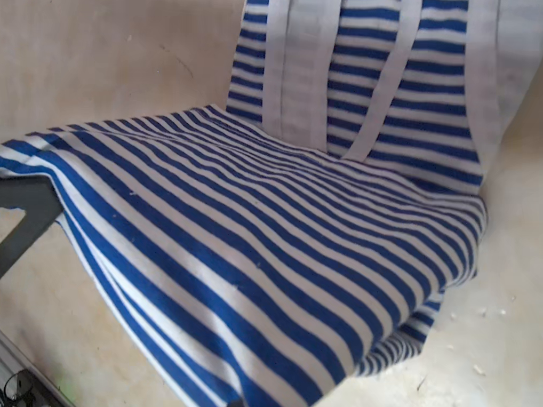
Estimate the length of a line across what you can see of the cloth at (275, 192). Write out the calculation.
Real size ≈ 21.1 cm
Edges: (121, 321), (498, 7)
Apparent size = sqrt((498 - 121)^2 + (321 - 7)^2) = 491 px
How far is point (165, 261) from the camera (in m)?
0.122
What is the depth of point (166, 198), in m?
0.144
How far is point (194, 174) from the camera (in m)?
0.162
